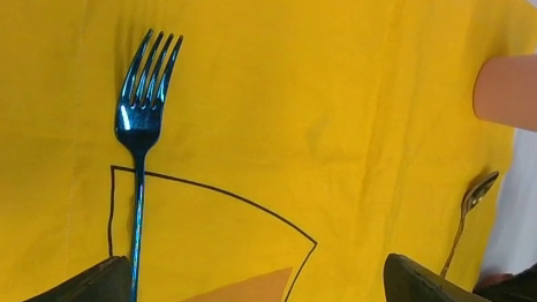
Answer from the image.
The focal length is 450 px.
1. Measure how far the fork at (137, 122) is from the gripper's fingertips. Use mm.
About 104 mm.
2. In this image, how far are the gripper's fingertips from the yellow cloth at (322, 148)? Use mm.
About 177 mm.
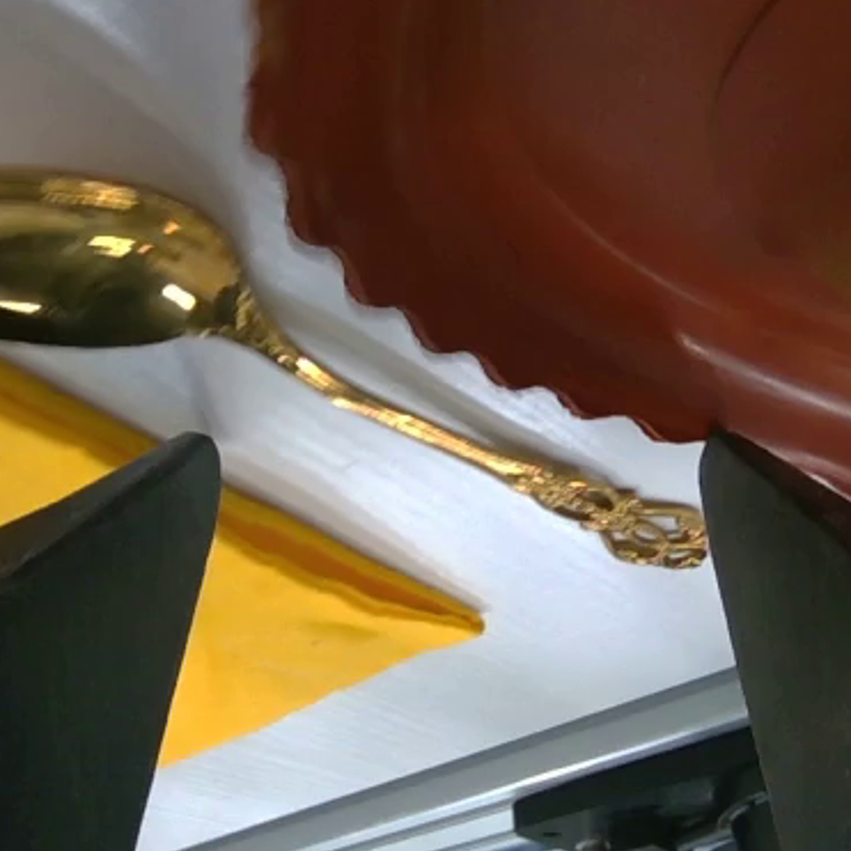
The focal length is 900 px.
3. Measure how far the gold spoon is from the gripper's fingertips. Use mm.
About 74 mm.
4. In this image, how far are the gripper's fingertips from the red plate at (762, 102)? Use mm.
About 74 mm.
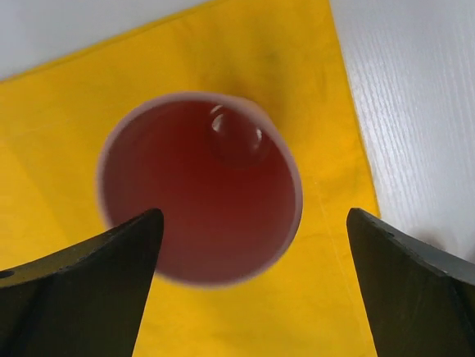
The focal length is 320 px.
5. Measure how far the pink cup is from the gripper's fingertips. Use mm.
About 106 mm.
